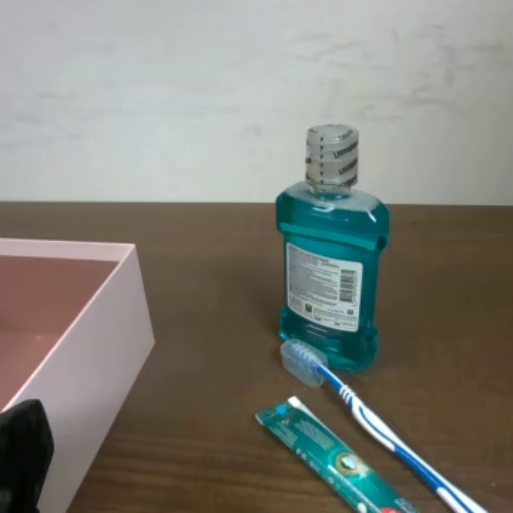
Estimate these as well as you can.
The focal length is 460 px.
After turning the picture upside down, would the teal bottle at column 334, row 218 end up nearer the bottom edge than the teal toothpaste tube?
yes
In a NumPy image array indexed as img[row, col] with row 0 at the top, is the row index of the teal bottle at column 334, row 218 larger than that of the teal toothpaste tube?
no
